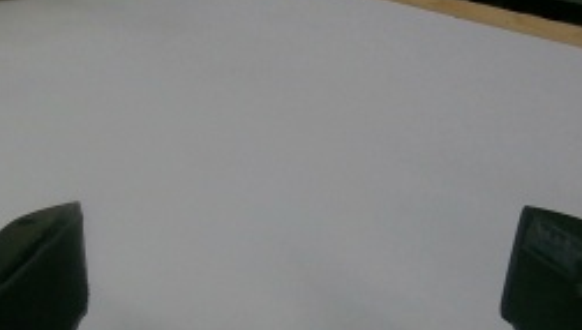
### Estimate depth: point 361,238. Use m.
Close to 0.211 m.

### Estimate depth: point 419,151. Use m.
Close to 0.262 m.

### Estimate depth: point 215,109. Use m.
Close to 0.279 m.

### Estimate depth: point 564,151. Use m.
Close to 0.273 m.

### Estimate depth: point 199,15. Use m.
Close to 0.374 m.

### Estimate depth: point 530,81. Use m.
Close to 0.329 m.

